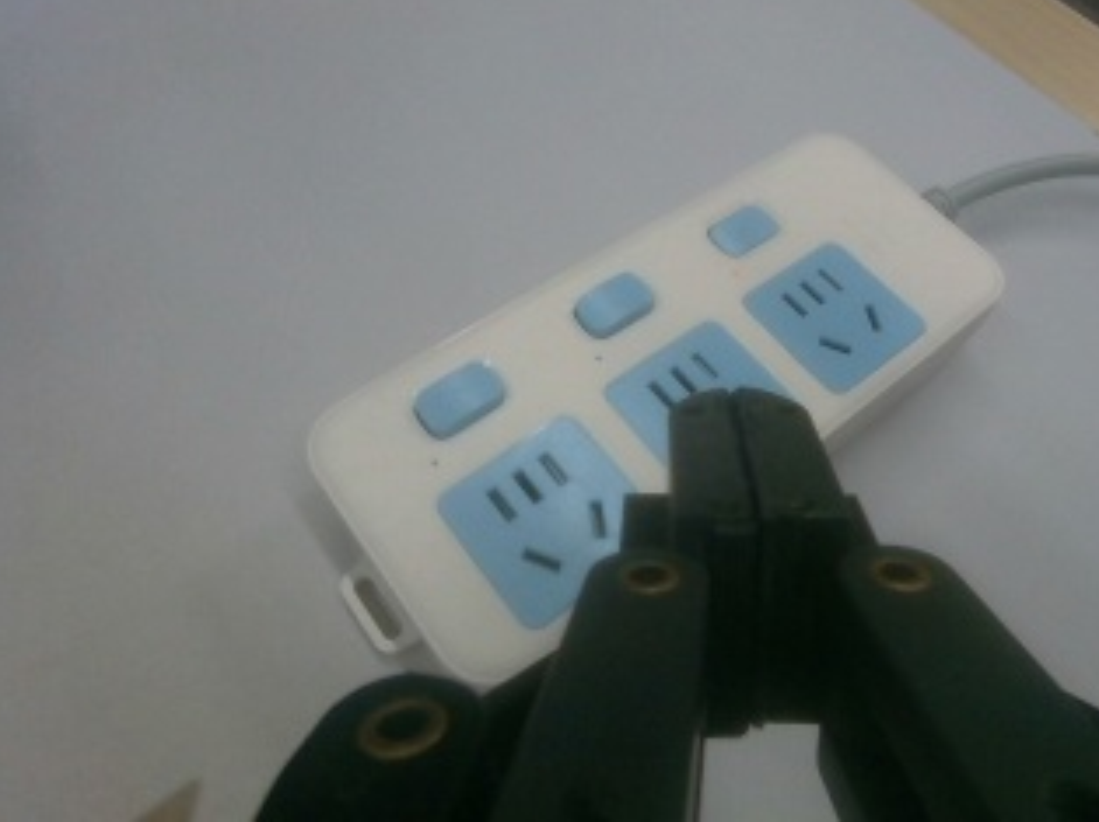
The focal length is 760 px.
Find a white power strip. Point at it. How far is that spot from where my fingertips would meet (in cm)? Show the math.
Where the fingertips would meet: pixel (724, 446), depth ≈ 11.2 cm
White power strip: pixel (806, 288), depth ≈ 18.9 cm
Ahead = object depth - fingertip depth = 18.9 - 11.2 = 7.7 cm
Right of the fingertips ≈ 2.7 cm
Down from the fingertips ≈ -3.5 cm
Total distance = sqrt(ahead^2 + right^2 + down^2) = sqrt(7.7^2 + 2.7^2 + (-3.5)^2) = 8.9 cm
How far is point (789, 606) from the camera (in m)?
0.080
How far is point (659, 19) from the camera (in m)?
0.280
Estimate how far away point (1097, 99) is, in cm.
31.7
